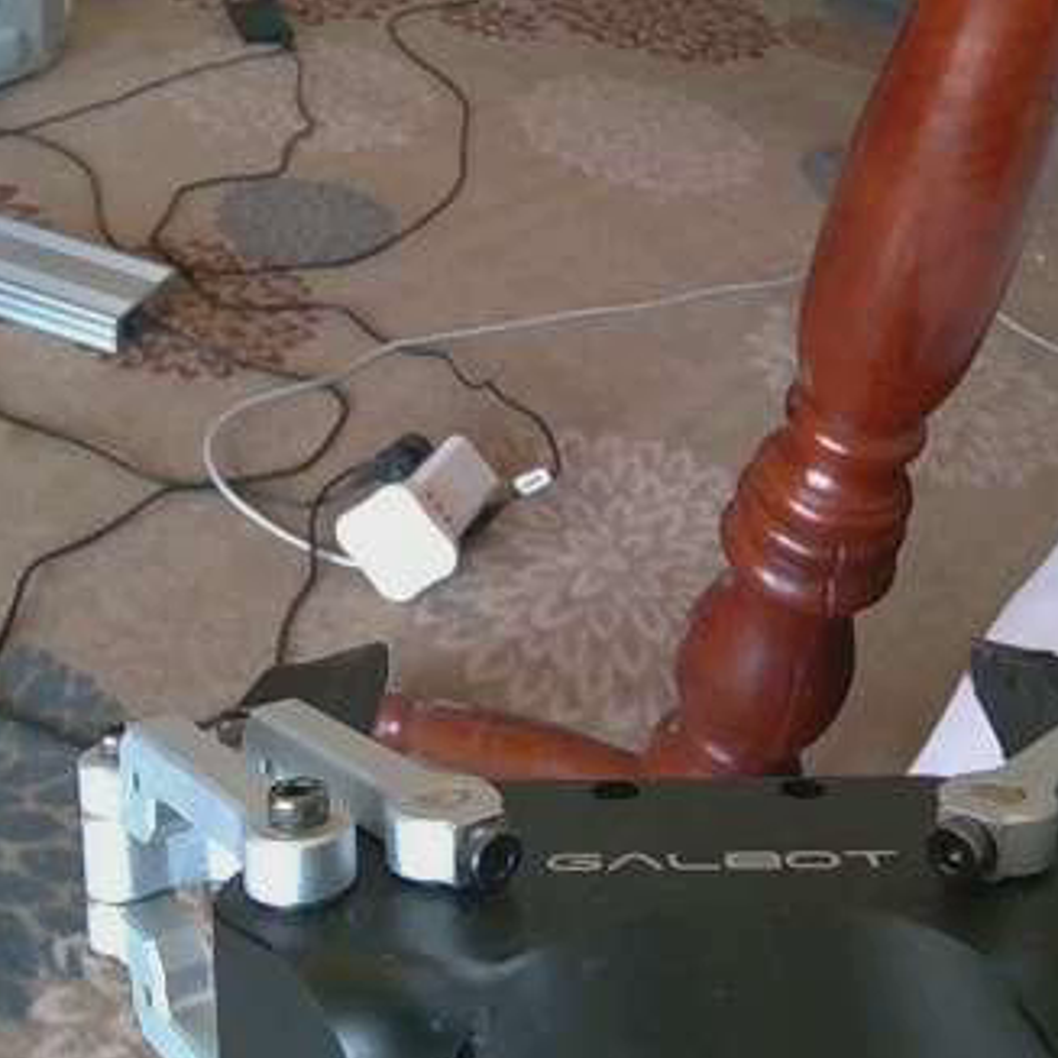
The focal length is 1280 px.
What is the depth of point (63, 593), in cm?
116.7
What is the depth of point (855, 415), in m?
0.67
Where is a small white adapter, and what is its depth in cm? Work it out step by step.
Position in the image: (402, 535)
Endpoints: (398, 482), (458, 566)
Size in the image = √((458 − 398)² + (566 − 482)²) = 103 px
True size ≈ 9.9 cm
Distance = focal length × true size ÷ size in the image = 1280 × 9.9 ÷ 103 = 123.0 cm
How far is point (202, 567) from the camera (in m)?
1.23
